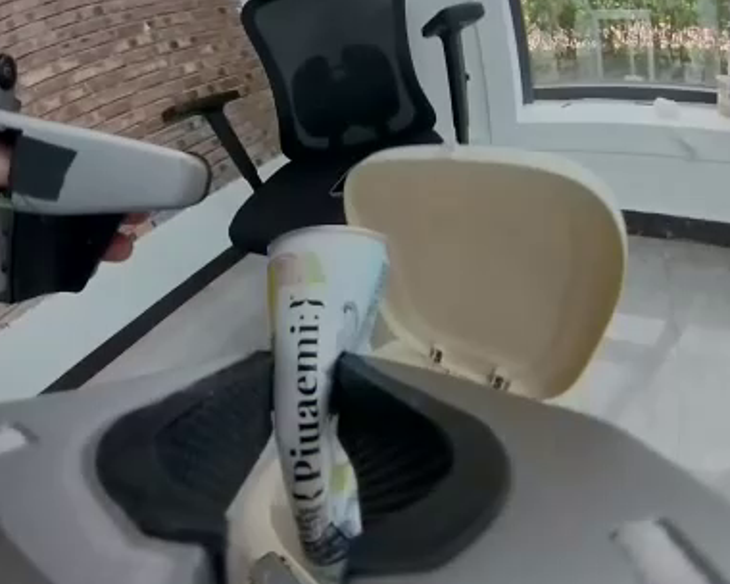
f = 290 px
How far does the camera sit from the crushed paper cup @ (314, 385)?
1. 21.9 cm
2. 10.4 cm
2.
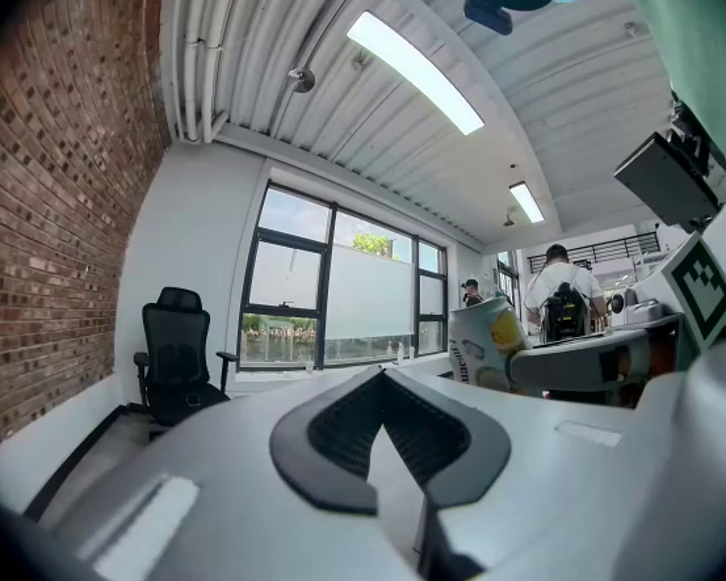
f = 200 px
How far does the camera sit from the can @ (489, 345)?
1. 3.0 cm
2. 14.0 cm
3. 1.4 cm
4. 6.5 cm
2.
